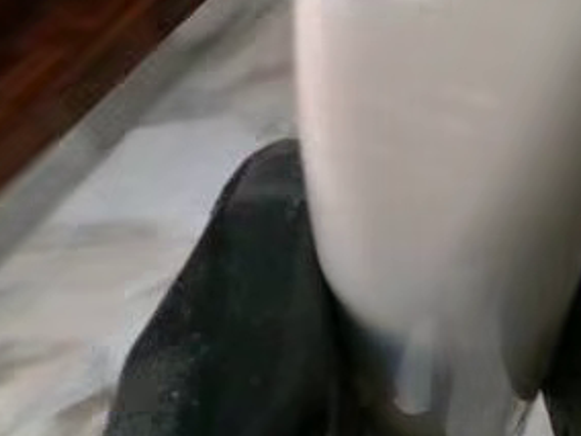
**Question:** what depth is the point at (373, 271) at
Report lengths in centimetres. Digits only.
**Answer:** 6.5

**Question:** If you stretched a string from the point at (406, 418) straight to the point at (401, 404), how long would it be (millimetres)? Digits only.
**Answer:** 2

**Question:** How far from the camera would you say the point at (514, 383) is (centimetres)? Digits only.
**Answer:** 7.1

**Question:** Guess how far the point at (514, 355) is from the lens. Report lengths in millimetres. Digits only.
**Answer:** 68

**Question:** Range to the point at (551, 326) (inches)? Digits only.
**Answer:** 2.7

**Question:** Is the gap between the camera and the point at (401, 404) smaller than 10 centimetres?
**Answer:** yes

